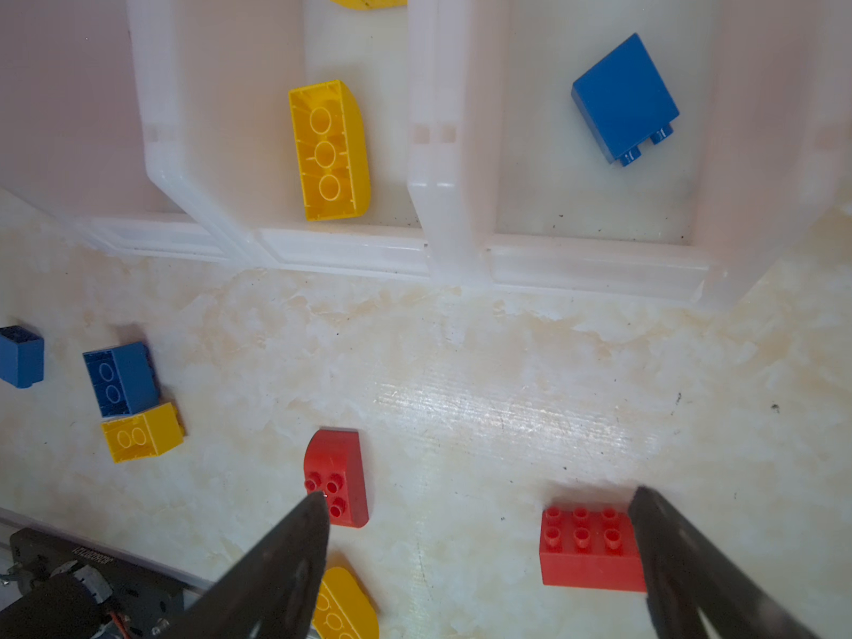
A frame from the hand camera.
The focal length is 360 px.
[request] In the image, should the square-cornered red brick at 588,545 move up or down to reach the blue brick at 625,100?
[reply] up
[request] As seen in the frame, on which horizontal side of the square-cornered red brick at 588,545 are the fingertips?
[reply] left
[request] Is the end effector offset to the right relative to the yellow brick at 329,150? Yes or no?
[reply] yes
